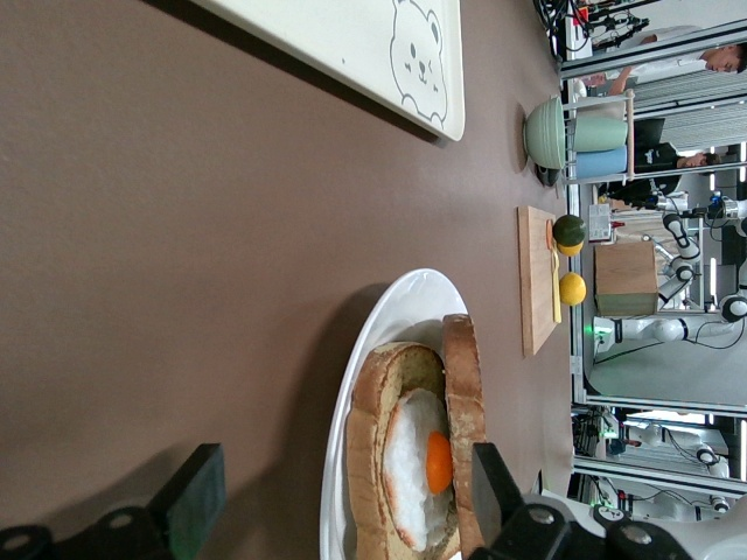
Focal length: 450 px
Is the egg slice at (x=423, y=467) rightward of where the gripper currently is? Yes
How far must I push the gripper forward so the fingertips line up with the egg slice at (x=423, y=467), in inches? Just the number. 3.4
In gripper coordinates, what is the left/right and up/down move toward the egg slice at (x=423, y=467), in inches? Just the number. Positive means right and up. [1.4, -1.9]
